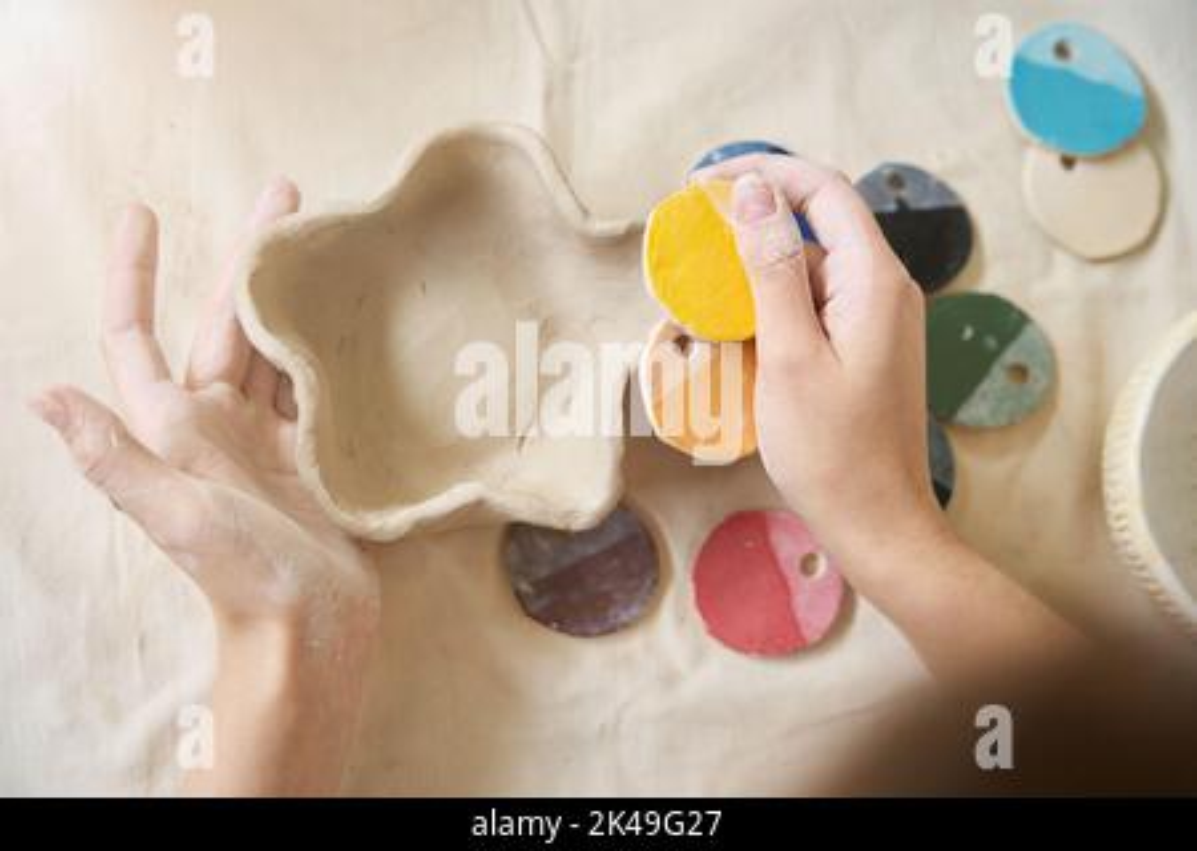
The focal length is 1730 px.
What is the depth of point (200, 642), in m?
0.673
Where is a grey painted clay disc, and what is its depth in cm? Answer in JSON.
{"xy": [583, 573], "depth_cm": 67.6}
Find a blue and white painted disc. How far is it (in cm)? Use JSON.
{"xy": [1075, 91], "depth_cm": 72.0}
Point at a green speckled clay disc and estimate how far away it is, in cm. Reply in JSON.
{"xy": [985, 360], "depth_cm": 69.6}
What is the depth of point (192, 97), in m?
0.723
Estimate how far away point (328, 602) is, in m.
0.616
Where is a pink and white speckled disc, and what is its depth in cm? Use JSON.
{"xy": [767, 583], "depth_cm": 67.6}
